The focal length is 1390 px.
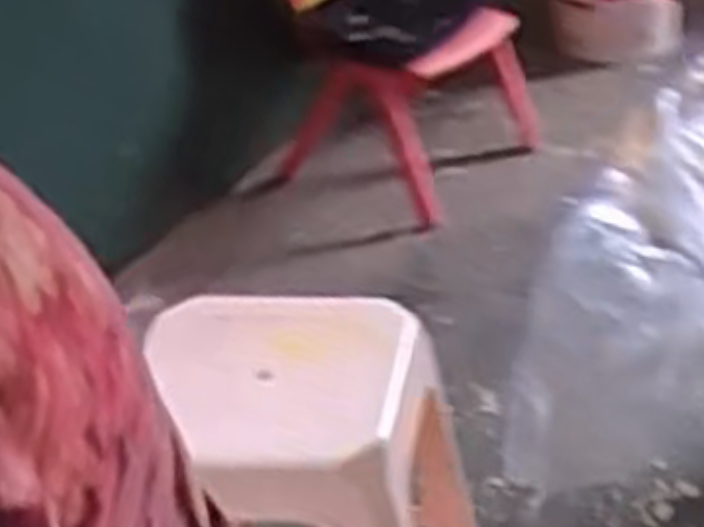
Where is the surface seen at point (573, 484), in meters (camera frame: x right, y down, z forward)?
(0.293, 0.296, 1.846)

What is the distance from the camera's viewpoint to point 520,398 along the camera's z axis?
1905 millimetres

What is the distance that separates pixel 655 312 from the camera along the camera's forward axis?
1408 mm

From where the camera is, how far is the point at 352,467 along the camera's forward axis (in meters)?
1.281

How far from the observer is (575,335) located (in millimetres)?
1559

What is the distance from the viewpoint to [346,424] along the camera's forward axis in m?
1.324

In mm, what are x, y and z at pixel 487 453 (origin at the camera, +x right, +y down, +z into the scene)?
(188, 266, 1960)

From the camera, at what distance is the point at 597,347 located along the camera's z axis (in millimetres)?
1518

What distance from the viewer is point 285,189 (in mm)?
2789

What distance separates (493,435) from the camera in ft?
6.402

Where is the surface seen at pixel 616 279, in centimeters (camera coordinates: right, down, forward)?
(27.5, 1.4, 144.9)

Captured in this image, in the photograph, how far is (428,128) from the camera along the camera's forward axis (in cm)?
297.1
